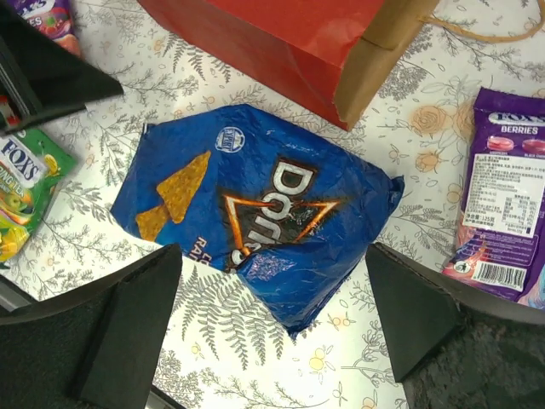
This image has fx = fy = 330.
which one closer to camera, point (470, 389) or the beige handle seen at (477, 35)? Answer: Point (470, 389)
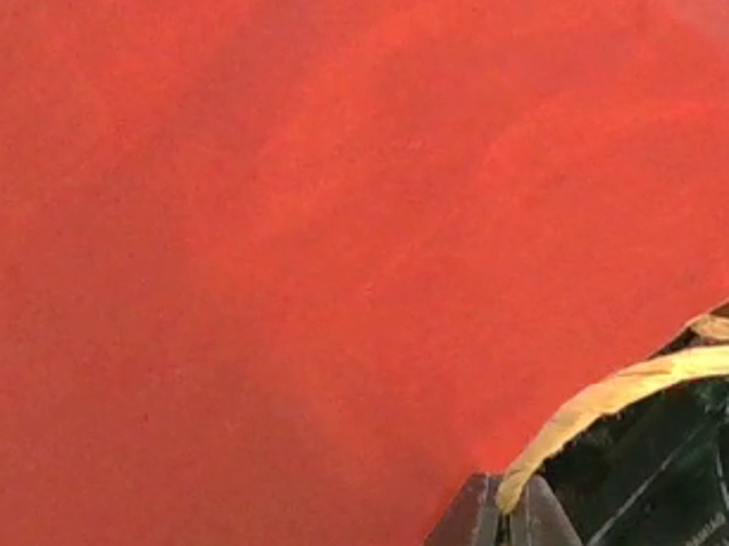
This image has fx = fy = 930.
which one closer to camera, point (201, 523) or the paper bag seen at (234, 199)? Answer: Point (201, 523)
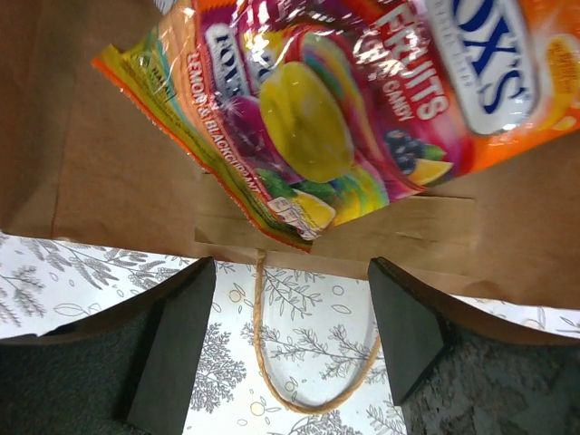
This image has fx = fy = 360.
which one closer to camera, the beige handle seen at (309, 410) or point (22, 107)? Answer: Point (22, 107)
